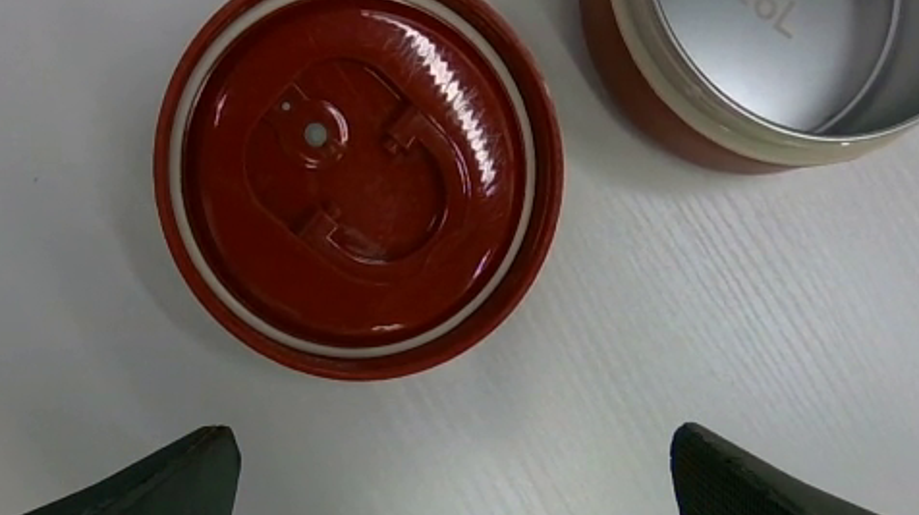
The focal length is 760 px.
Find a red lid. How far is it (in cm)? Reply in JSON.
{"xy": [358, 153], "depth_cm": 22.0}
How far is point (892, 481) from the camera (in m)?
0.269
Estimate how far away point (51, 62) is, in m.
0.228
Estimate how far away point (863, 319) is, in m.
0.262
